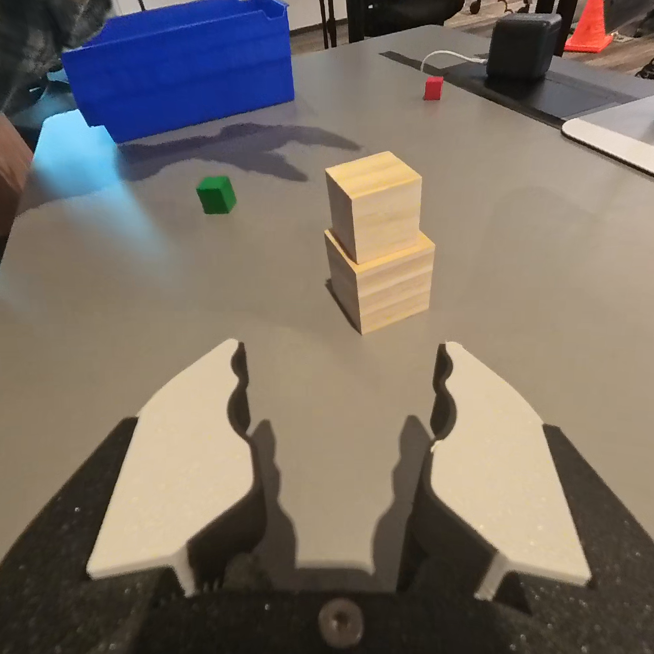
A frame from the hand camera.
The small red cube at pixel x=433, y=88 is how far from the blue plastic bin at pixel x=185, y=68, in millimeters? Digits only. 322
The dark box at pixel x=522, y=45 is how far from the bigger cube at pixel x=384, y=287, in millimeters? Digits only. 490
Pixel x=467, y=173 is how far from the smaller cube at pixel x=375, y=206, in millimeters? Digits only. 232
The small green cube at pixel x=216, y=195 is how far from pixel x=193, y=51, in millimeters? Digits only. 275
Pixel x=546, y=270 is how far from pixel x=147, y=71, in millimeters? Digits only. 537
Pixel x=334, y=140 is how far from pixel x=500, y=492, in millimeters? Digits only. 484
